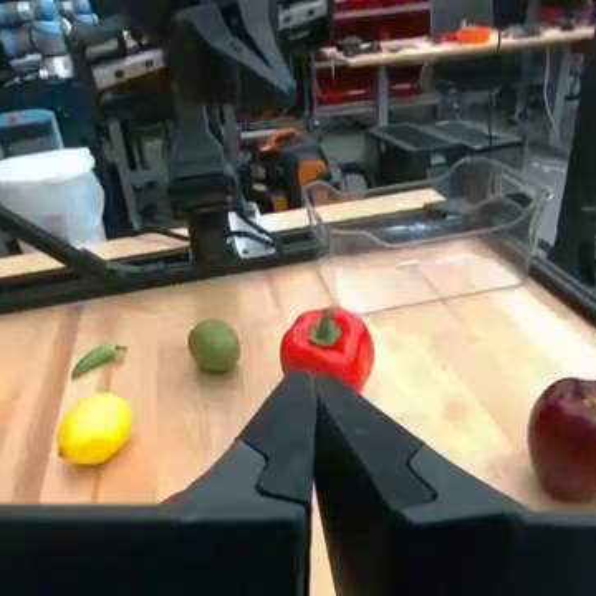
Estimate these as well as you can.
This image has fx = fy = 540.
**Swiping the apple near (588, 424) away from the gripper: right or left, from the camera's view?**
Right.

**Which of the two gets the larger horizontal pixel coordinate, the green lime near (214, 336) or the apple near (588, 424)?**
The apple.

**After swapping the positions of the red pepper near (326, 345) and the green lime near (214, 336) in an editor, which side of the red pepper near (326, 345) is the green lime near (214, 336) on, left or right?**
Right.

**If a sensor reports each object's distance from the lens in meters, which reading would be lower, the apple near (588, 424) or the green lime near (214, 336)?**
The apple.

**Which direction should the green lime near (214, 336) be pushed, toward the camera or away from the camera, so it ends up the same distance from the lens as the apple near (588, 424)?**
Toward the camera.

